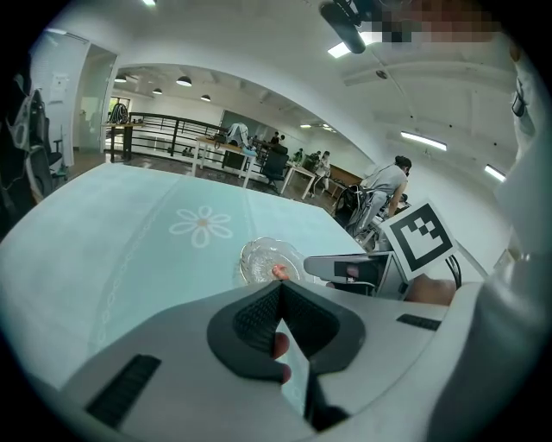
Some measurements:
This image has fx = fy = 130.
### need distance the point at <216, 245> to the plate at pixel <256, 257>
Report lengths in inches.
About 4 inches

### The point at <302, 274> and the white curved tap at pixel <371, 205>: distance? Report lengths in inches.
Can't see any white curved tap

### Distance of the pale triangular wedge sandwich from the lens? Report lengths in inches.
No pale triangular wedge sandwich in this image

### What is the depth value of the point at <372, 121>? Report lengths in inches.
About 114 inches

